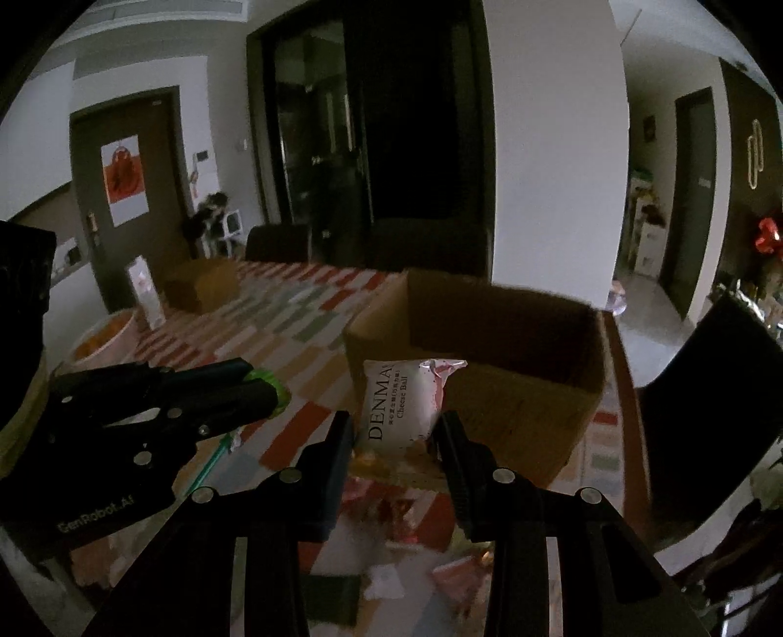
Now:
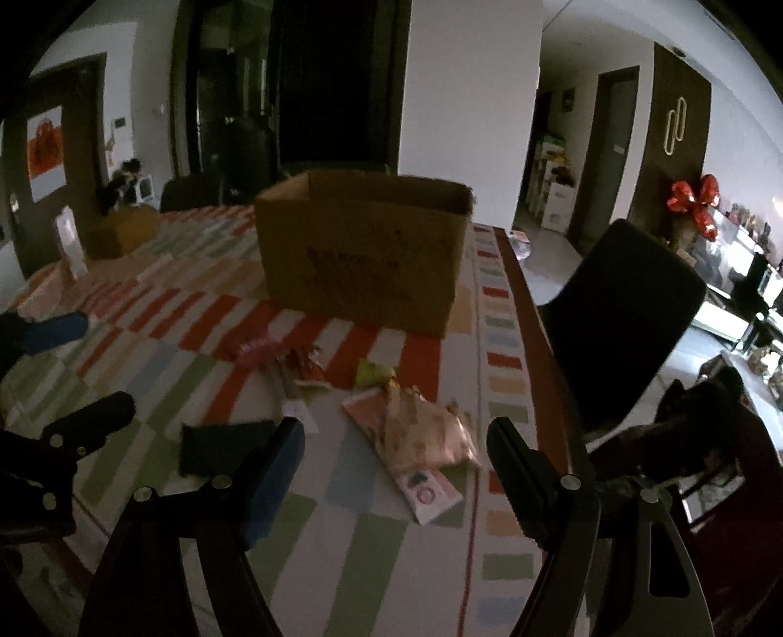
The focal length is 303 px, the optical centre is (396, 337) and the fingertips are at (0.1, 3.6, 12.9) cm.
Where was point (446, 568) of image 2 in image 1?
out of view
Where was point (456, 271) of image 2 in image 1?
[577, 441]
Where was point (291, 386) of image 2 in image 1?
[381, 546]
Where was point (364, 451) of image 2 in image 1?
[445, 621]
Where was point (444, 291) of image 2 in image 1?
[559, 455]
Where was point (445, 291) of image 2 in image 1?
[560, 456]
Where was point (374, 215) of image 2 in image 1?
[493, 383]
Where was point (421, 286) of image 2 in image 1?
[535, 450]
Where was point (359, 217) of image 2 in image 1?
[476, 379]
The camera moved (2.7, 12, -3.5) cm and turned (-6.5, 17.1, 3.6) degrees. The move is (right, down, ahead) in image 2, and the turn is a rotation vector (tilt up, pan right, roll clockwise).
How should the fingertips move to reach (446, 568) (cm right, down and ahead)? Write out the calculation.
Match in image 1: out of view, so can't triangulate
Depth ≈ 16.5 cm
Right of the camera ≈ 3.6 cm
Down from the camera ≈ 16.2 cm
Offset = (right, down, depth) − fingertips = (3.6, 16.2, 16.5) − (0.1, 3.6, 12.9) = (3.5, 12.6, 3.6) cm
Between the fingers? no
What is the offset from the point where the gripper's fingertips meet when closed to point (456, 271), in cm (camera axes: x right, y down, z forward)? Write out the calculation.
Match in image 1: (577, 441)
Lens distortion: too large to triangulate
Depth ≈ 28.9 cm
Right of the camera ≈ 6.0 cm
Down from the camera ≈ -6.5 cm
Offset = (right, down, depth) − fingertips = (6.0, -6.5, 28.9) − (0.1, 3.6, 12.9) = (5.9, -10.1, 16.0) cm
Between the fingers? no
